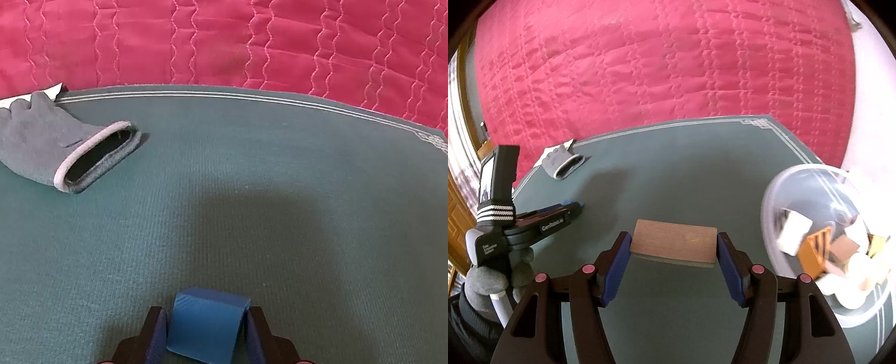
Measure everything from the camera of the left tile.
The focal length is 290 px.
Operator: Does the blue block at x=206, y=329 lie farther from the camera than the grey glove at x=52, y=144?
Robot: nope
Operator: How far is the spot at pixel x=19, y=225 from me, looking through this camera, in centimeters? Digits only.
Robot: 15.6
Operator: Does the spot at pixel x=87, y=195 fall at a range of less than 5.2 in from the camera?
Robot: nope
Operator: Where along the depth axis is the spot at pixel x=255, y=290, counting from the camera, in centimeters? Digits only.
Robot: 14.0
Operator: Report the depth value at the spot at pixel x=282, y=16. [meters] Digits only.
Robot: 0.344
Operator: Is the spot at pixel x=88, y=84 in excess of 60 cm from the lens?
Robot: nope
